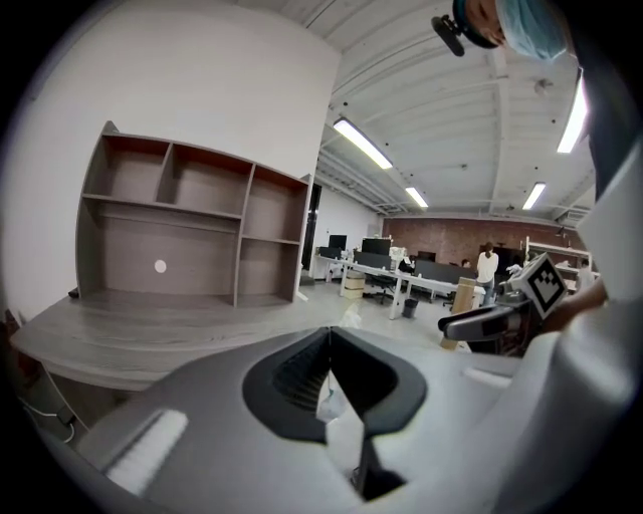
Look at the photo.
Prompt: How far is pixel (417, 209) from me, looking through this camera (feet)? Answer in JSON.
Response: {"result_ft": 13.8}

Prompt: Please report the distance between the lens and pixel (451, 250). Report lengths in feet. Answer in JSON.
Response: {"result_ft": 11.5}

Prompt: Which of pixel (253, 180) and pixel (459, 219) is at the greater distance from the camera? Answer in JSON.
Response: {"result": "pixel (459, 219)"}

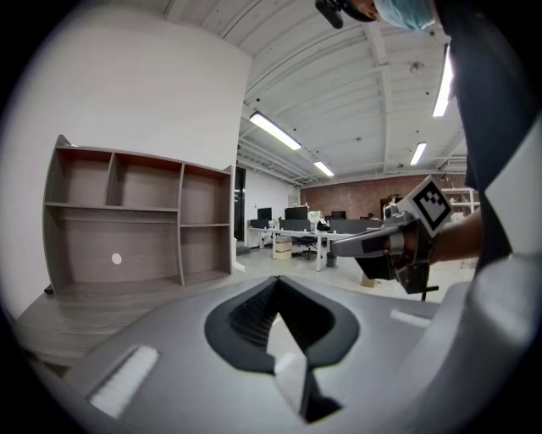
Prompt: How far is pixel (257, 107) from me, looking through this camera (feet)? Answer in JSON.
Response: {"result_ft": 5.7}

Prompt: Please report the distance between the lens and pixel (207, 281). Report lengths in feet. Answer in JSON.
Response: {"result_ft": 1.7}

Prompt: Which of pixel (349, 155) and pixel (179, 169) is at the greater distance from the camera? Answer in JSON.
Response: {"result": "pixel (349, 155)"}

